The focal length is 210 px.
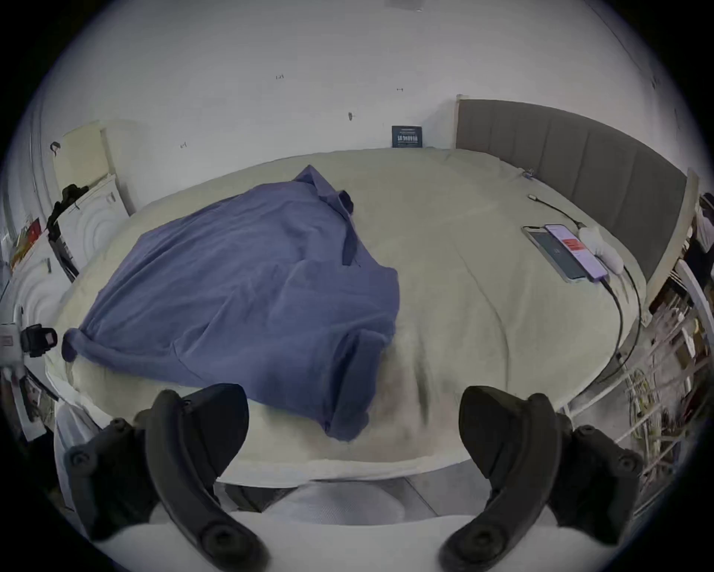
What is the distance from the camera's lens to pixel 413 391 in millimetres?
149

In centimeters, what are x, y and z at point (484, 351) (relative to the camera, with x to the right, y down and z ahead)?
(11.5, 5.9, 16.4)

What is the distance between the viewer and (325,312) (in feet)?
0.72

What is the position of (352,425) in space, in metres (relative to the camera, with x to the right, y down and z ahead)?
(-0.004, 0.117, 0.154)

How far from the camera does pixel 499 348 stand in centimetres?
16.3

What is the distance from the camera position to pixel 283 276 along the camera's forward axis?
10.14 inches

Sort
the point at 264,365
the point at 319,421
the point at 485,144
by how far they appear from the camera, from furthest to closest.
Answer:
the point at 485,144 → the point at 264,365 → the point at 319,421

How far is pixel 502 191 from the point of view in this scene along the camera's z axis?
409mm

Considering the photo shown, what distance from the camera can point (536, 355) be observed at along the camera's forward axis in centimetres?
15.1

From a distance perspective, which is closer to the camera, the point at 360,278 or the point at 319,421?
the point at 319,421

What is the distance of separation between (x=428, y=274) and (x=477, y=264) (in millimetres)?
73

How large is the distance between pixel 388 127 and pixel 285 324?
1175mm

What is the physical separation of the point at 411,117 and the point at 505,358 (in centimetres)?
123.8

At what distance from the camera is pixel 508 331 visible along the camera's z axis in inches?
6.83

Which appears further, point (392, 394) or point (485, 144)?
point (485, 144)

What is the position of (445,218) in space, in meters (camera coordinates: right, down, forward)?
(0.148, -0.115, 0.324)

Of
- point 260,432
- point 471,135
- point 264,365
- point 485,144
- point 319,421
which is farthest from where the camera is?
point 471,135

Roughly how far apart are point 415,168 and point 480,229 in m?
0.34

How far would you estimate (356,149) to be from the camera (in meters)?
1.00

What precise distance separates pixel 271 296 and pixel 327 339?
93 mm

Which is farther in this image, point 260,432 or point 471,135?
point 471,135

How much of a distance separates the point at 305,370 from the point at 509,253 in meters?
0.31

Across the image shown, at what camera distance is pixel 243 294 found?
233mm
